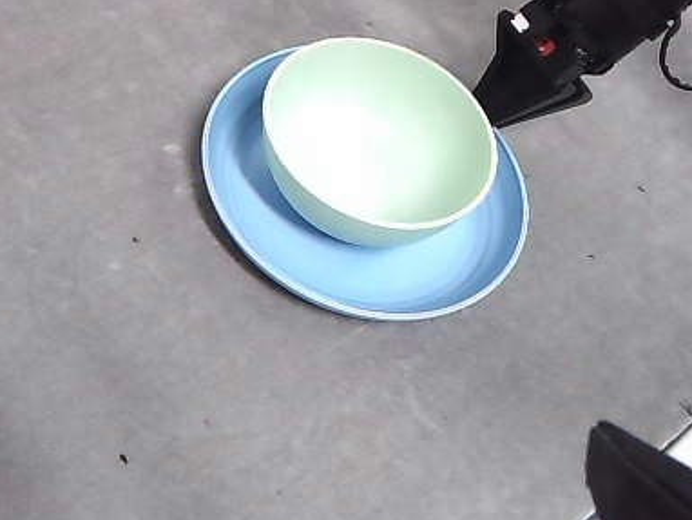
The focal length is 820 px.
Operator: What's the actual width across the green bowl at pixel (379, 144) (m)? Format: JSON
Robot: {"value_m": 0.135}
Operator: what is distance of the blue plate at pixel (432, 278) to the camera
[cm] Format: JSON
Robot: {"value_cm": 47.4}
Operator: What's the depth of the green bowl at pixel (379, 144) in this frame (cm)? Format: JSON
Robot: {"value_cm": 52.6}
